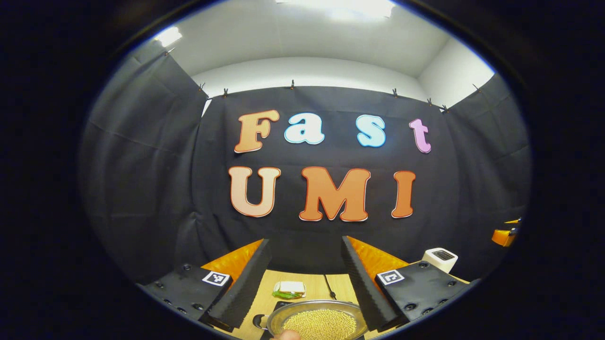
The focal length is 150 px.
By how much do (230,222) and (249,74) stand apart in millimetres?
1618

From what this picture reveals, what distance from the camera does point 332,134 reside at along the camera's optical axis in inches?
32.04

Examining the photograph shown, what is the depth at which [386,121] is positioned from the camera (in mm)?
801

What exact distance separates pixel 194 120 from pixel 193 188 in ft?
1.719

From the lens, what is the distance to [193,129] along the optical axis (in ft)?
2.584

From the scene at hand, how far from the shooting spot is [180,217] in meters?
0.602

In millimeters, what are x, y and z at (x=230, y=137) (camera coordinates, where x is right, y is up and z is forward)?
(-462, 251, 874)

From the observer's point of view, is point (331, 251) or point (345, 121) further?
point (345, 121)

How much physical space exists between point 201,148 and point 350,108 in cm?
100.7

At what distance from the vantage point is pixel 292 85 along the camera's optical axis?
957 millimetres

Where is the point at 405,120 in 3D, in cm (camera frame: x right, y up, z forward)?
(70.1, 39.4, 79.0)

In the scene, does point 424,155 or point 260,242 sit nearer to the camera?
point 260,242

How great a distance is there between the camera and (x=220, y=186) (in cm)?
81.5

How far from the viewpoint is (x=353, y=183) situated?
0.741m

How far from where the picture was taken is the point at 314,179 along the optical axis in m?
0.764

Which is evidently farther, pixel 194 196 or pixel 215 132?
pixel 215 132

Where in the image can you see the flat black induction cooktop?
(280, 306)

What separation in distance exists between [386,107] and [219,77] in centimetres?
192.9
